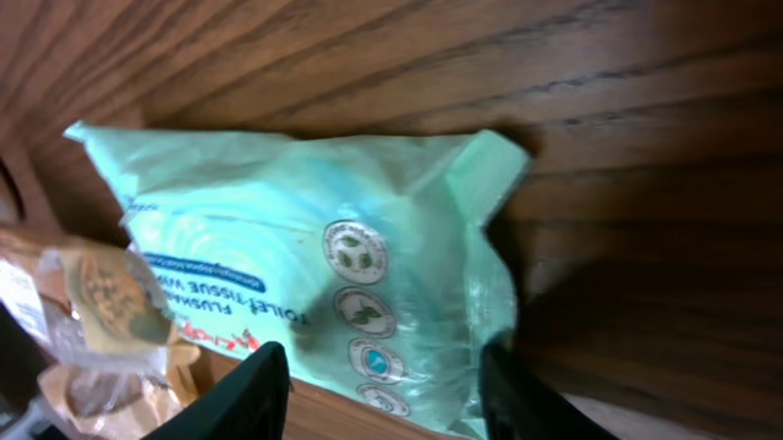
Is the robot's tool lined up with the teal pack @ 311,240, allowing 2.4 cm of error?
no
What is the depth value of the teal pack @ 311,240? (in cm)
8.2 cm
